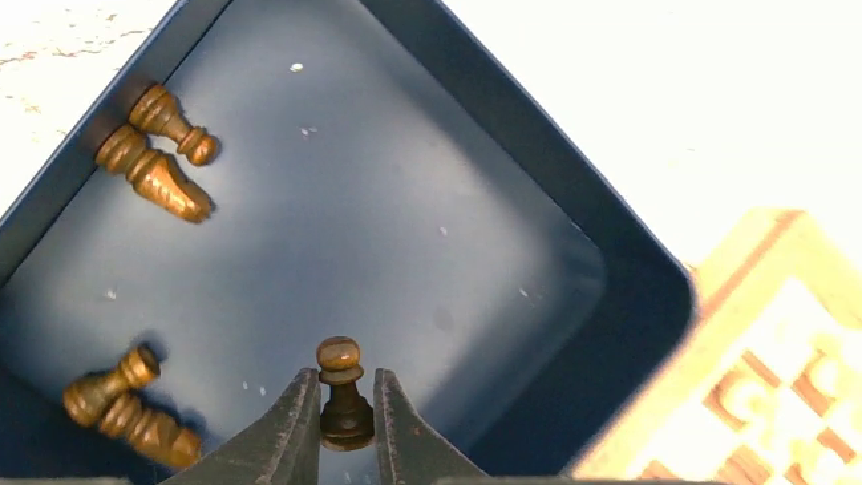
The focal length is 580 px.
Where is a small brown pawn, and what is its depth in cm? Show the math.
Pixel: (348, 415)
Edges: (342, 336), (348, 450)
Size in pixels = sqrt((348 - 342)^2 + (450 - 336)^2) = 114 px
Real size: about 2.8 cm
Depth = focal length * real size / size in pixels = 580 * 2.8 / 114 = 14.2 cm
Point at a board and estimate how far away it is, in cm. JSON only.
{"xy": [782, 411], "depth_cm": 24.5}
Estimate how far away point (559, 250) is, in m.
0.234
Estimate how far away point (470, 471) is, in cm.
8.2
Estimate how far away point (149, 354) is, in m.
0.210
